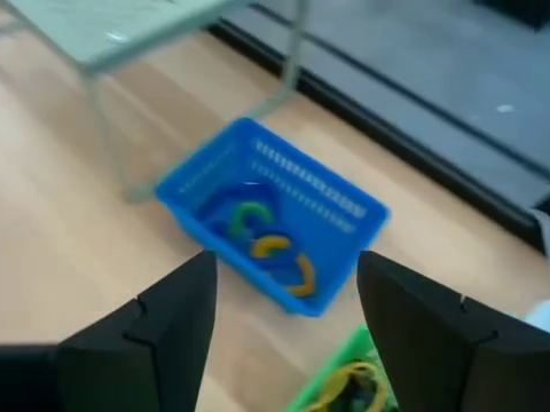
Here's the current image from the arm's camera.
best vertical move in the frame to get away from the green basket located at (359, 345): up
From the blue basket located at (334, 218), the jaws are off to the left as seen in the photo.
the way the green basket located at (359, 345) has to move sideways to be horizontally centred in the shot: left.
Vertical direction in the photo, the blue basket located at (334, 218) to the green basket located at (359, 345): down.
